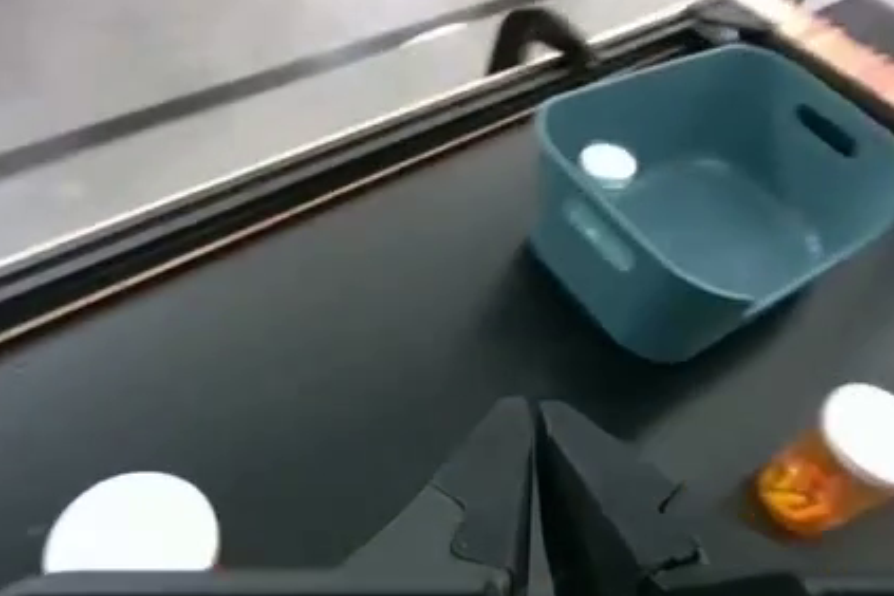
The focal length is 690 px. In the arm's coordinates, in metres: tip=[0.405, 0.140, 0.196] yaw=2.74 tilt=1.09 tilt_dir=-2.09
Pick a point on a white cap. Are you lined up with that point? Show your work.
White cap: pixel (136, 525)
Going straight down, the gripper lands: below the image
Error right in the image ≈ -0.084 m
Error up in the image ≈ 0.027 m
Image right, in the arm's axes = (cos(yaw), sin(yaw)) = (cos(2.74), sin(2.74)) = (-0.920, 0.391)
Image up, in the arm's axes = (-sin(yaw), cos(yaw)) = (-0.391, -0.920)
Move = error right × image right + error up × image up = -0.084 × (-0.920, 0.391) + 0.027 × (-0.391, -0.920) = (0.067, -0.058) m
Goal = tip + move = (0.405, 0.140) + (0.067, -0.058) = (0.472, 0.082) m
Distance to move = √(0.067² + (-0.058)²) = 0.089 m
Lined up (within 0.02 m)? 0.089 ≥ 0.02, so no
